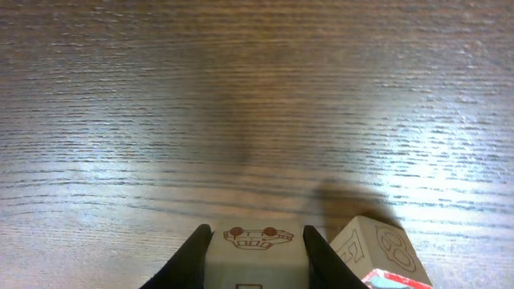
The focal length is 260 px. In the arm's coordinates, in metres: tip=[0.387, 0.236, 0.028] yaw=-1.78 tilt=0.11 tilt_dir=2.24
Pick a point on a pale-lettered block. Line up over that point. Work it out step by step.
Pale-lettered block: at (255, 257)
Spot straight below the gripper: (260, 178)
Gap right in the picture: about 0.002 m
Gap up in the picture: about 0.013 m (measured in the arm's xy plane; from this camera angle, the point appears below the landing spot)
Picture right, in the arm's axes = (cos(yaw), sin(yaw)) = (cos(-1.78), sin(-1.78)) = (-0.208, -0.978)
Picture up, in the arm's axes = (-sin(yaw), cos(yaw)) = (0.978, -0.208)
Move = gap right * picture right + gap up * picture up = 0.002 * (-0.208, -0.978) + 0.013 * (0.978, -0.208) = (0.012, -0.005) m
Target = tip + move = (0.387, 0.236) + (0.012, -0.005) = (0.399, 0.231) m
Length of the move = sqrt(0.012^2 + (-0.005)^2) = 0.013 m
Lined up to begin with (within 0.02 m)? 0.013 < 0.02, so yes
